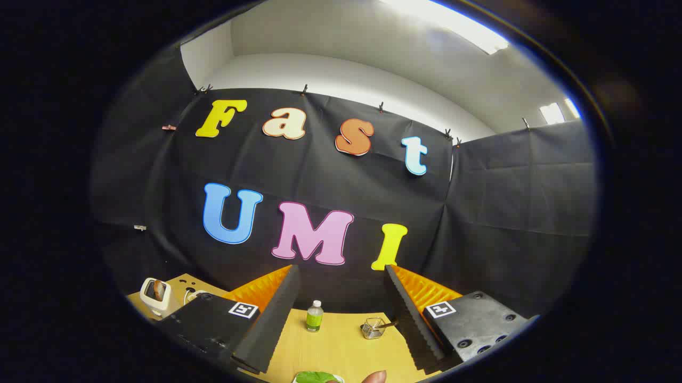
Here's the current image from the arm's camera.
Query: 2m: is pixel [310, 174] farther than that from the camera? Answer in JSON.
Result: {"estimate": false}
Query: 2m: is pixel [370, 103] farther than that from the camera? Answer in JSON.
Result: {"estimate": false}
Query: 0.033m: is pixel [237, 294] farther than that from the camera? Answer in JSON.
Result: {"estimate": true}
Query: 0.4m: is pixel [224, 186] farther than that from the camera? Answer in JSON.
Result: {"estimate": true}
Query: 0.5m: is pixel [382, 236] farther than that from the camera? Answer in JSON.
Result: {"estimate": true}
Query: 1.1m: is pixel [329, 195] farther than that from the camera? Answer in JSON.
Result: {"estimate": false}
